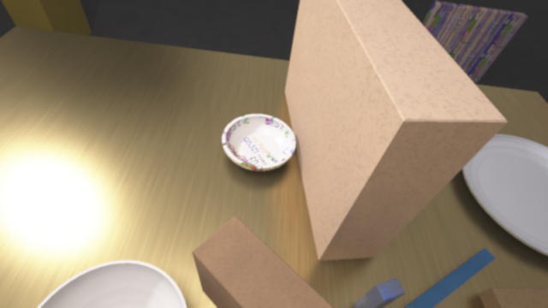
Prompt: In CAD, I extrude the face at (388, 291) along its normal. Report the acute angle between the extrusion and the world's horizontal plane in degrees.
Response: 90 degrees

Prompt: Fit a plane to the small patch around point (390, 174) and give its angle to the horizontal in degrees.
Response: 90 degrees

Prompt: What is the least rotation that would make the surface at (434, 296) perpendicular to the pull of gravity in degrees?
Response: 0 degrees

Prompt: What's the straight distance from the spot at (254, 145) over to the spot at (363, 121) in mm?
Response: 186 mm

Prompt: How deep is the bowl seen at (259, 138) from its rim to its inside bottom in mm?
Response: 16 mm

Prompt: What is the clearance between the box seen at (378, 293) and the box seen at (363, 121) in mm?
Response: 34 mm

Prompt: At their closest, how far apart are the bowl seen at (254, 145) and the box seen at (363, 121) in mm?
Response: 5 mm

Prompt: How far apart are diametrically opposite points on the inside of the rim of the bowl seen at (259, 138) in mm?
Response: 76 mm

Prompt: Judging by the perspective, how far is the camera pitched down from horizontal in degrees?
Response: 49 degrees

